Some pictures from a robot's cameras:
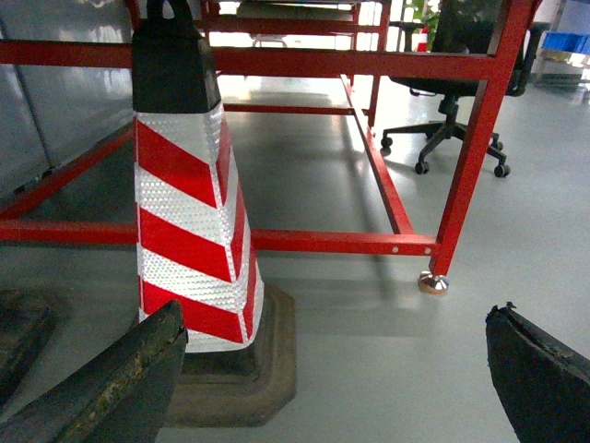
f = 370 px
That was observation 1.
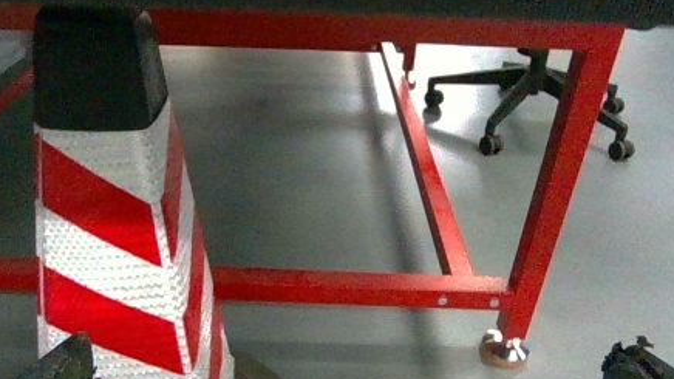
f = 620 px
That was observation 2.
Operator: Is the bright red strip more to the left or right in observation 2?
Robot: left
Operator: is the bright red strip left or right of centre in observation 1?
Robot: left
